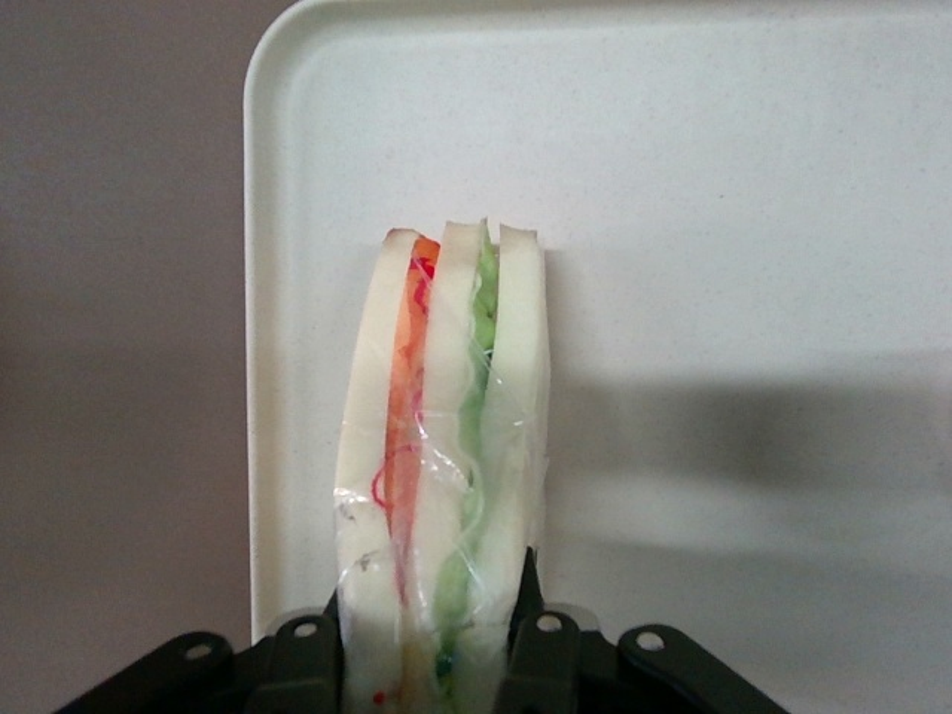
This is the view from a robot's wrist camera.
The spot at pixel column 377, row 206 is 0 inches above the work surface.
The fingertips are 2 inches off the work surface.
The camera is 8 inches above the work surface.
